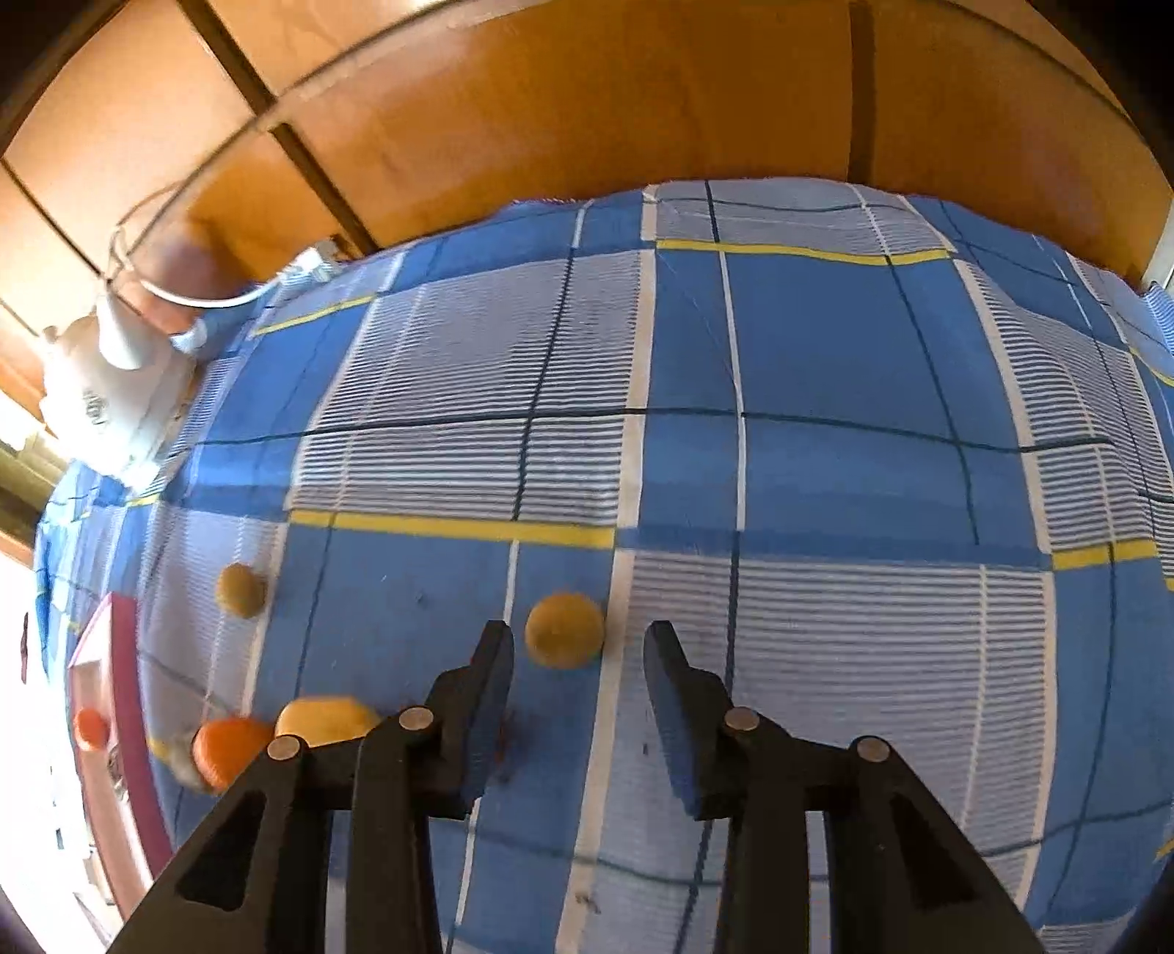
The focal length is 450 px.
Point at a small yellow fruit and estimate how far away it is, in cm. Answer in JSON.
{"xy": [564, 627], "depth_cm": 12.9}
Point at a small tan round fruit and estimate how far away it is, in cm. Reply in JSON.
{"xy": [238, 588], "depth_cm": 17.1}
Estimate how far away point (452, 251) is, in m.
0.25
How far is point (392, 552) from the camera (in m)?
0.17
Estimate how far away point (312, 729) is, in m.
0.13
